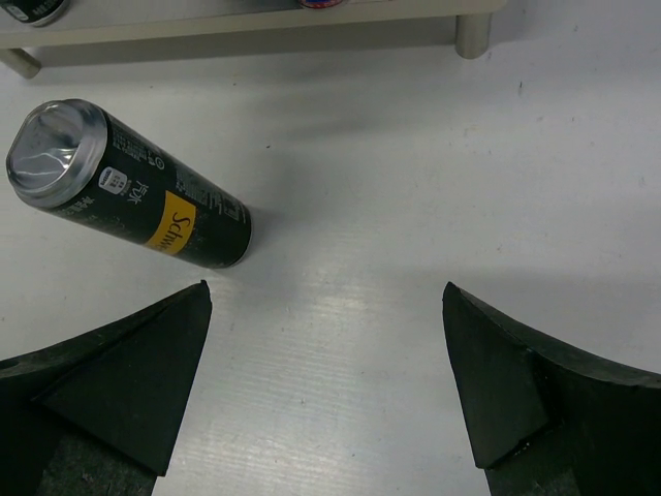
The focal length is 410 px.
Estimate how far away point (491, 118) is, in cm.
28.7
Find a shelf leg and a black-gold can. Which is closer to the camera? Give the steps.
Shelf leg: pixel (473, 28), depth ≈ 28.0 cm
Black-gold can: pixel (81, 167), depth ≈ 17.5 cm
Compare the depths: 17.5 < 28.0
Closer to the camera: black-gold can
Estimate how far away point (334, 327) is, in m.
0.274
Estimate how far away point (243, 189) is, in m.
0.324
